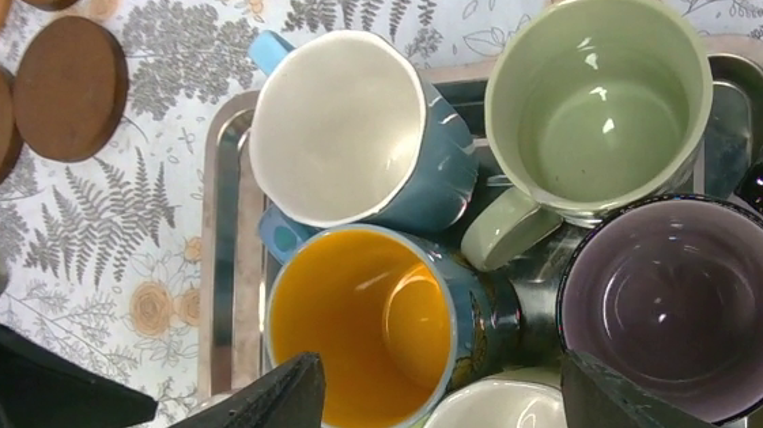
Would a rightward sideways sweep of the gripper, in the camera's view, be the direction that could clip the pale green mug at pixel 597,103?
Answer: yes
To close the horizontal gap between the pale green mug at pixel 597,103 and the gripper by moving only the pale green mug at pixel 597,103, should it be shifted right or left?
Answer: left
